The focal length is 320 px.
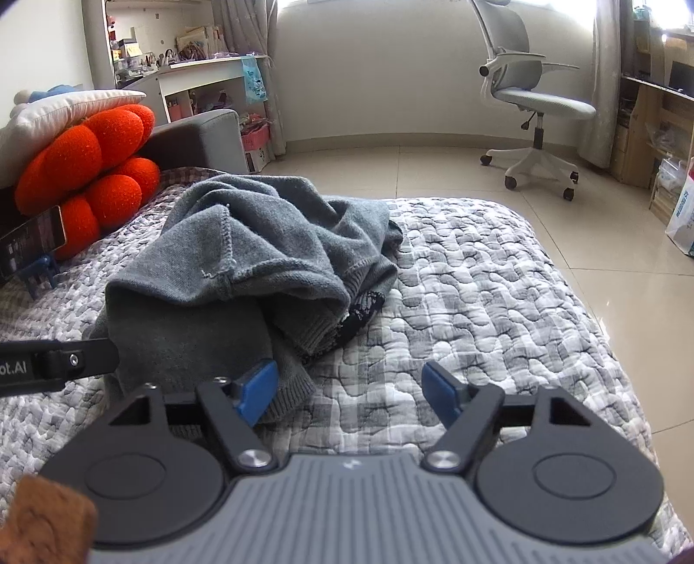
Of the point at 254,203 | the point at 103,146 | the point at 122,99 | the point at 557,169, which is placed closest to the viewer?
the point at 254,203

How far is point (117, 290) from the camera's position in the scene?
6.38 inches

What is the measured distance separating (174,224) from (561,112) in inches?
59.74

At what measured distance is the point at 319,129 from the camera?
2.004 metres

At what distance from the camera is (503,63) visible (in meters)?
1.048

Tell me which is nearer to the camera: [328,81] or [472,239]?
[472,239]

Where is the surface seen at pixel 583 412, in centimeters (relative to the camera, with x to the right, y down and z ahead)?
(6.2, 3.3, 6.3)

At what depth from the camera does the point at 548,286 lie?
0.253 meters

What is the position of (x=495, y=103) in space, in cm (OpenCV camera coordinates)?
(70.1, -87.6, 123.0)

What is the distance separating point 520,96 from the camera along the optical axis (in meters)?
1.120

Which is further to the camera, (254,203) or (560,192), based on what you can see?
(560,192)

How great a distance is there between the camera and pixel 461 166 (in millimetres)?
1611

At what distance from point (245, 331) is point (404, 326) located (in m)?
0.117

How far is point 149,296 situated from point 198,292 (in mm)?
34

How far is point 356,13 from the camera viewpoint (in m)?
1.454

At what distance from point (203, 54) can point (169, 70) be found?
0.781m

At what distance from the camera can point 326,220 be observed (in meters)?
0.275

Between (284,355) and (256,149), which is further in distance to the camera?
(256,149)

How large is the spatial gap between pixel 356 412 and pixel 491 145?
2.183 metres

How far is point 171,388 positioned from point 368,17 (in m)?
2.173

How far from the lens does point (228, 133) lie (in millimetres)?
698

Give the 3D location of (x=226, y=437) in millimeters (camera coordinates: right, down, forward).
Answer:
(-27, 33, 62)

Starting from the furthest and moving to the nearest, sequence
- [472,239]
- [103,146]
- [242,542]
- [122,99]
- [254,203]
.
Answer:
[122,99] → [103,146] → [472,239] → [254,203] → [242,542]
